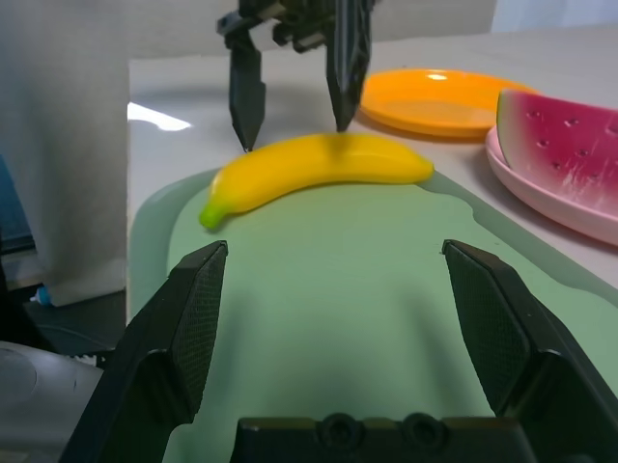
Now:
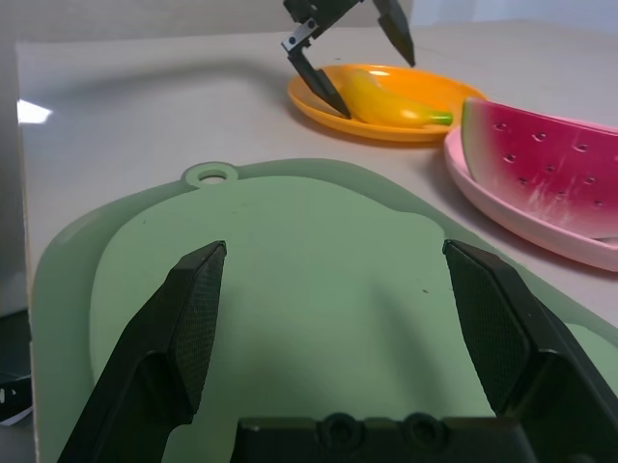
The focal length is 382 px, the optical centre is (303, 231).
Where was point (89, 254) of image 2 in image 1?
[173, 211]
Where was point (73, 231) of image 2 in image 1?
[163, 195]
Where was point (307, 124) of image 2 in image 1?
[364, 122]
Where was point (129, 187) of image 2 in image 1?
[207, 167]
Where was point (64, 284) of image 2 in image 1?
[153, 229]
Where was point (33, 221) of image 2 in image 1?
[135, 188]
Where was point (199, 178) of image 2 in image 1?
hidden
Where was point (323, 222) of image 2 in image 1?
[363, 197]
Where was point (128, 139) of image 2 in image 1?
[210, 132]
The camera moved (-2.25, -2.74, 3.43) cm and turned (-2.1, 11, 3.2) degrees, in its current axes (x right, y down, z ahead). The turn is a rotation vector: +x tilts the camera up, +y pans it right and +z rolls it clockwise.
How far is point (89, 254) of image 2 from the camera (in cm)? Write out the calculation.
Match in image 1: (173, 211)
Lens distortion: small
Without the rotation = (173, 211) rotated by (2.1, -11, -3.2) degrees = (82, 205)
Parallax in y = 205 - 254 = -49 px
Pixels from centre = 205 - 231 = -26 px
Depth = (focal length · move down - pixels from centre · move ahead) / parallax = (382 · (-2.74) - (-26) · 3.43) / (-49) = (-1046.68 - (-89.18)) / (-49) = -957.5 / (-49) = 19.5 cm
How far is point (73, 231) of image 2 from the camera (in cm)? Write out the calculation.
Match in image 1: (163, 195)
Lens distortion: small
Without the rotation = (163, 195) rotated by (2.1, -11, -3.2) degrees = (69, 187)
Parallax in y = 187 - 231 = -44 px
Pixels from centre = 187 - 231 = -44 px
Depth = (focal length · move down - pixels from centre · move ahead) / parallax = (382 · (-2.74) - (-44) · 3.43) / (-44) = (-1046.68 - (-150.92)) / (-44) = -895.76 / (-44) = 20.4 cm
